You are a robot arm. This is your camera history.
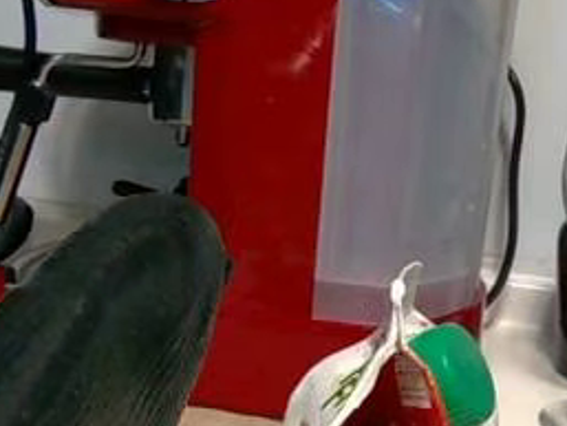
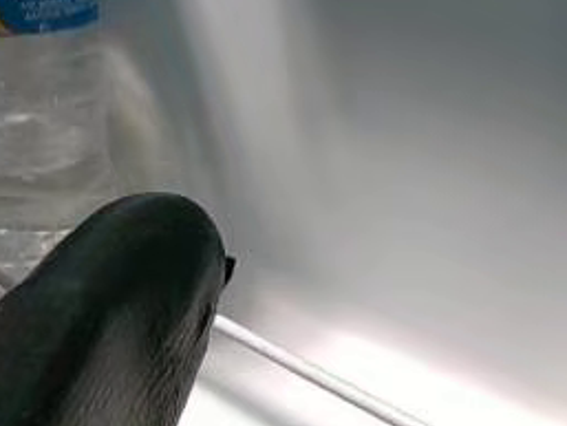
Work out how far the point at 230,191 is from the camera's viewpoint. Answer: ~34.0 cm
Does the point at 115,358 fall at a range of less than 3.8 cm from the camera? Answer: No
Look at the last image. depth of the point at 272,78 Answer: ~30.6 cm
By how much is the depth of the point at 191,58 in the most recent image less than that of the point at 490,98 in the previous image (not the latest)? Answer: 10.1 cm
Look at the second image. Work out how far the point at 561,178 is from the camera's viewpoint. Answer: ~23.5 cm
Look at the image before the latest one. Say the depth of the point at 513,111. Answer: ~56.5 cm
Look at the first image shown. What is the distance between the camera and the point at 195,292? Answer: ~9.6 cm
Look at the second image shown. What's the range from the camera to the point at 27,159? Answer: ~31.5 cm
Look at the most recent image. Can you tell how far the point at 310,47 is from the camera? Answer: ~29.0 cm
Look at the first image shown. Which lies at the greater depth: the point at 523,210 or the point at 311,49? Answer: The point at 523,210
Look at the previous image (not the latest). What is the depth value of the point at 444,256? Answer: ~42.2 cm
